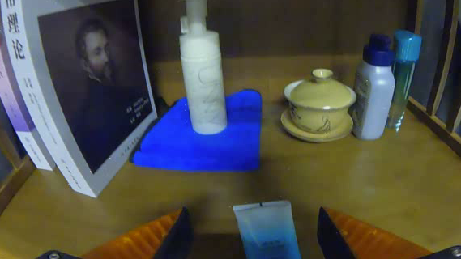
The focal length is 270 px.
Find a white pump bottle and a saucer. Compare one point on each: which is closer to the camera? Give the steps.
White pump bottle: pixel (202, 64), depth ≈ 26.0 cm
Saucer: pixel (318, 137), depth ≈ 28.9 cm
Depths: 26.0 < 28.9
Closer: white pump bottle
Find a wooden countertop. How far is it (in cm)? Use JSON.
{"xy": [407, 189], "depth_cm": 21.7}
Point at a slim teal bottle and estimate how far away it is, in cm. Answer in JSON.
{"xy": [403, 76], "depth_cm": 28.4}
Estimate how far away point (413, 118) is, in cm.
33.8
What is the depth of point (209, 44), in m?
0.26
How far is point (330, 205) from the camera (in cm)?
21.1
